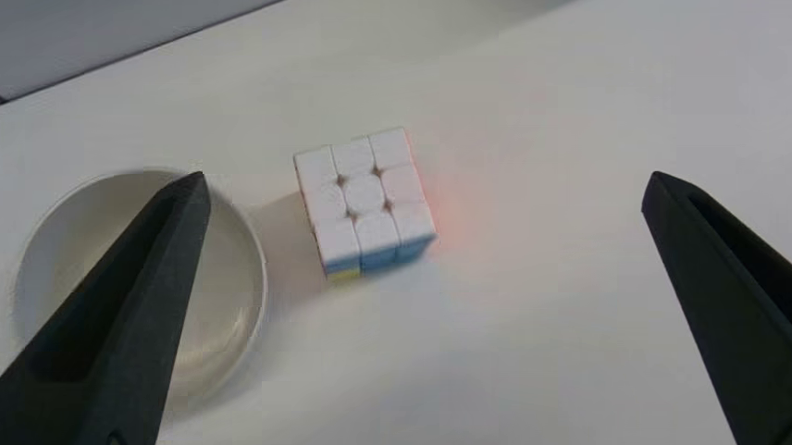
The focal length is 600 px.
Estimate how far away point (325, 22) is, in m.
0.38
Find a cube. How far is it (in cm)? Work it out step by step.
Position in the image: (369, 216)
Edges: (309, 219), (421, 187)
Size in pixels = √((421 − 309)² + (219 − 187)²) = 116 px
Physical size ≈ 5.6 cm
Distance from the camera = focal length × physical size ÷ size in pixels = 600 × 5.6 ÷ 116 = 29.0 cm
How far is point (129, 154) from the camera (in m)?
0.35
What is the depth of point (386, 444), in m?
0.32
